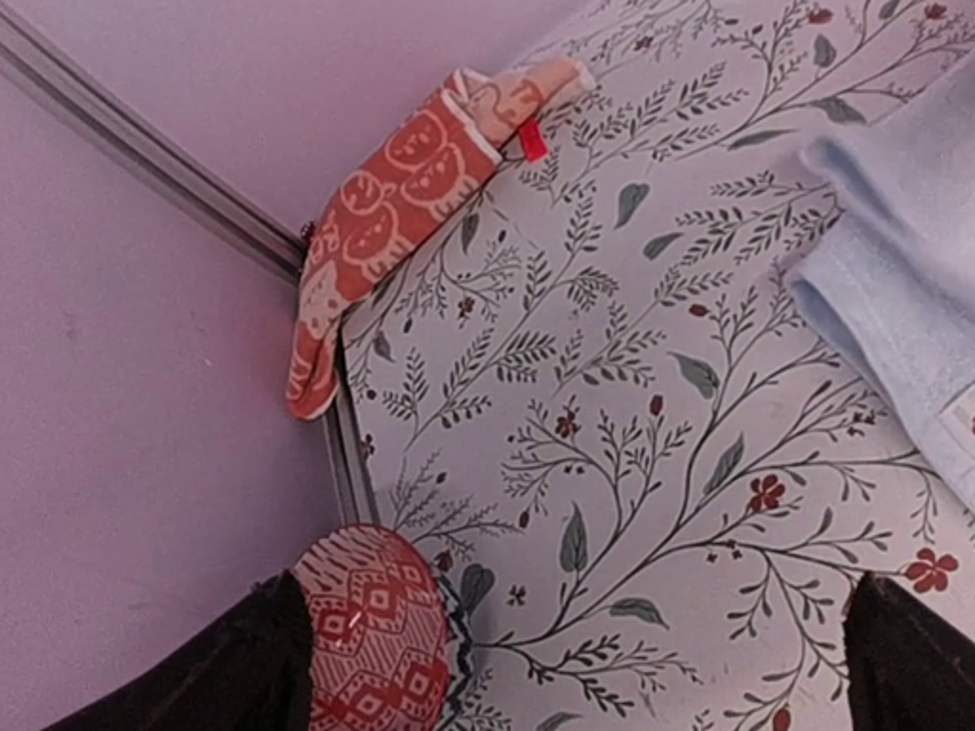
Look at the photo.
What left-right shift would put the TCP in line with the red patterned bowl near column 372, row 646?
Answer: Left 7.7 cm.
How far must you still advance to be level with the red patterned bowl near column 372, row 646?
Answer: 7.1 cm.
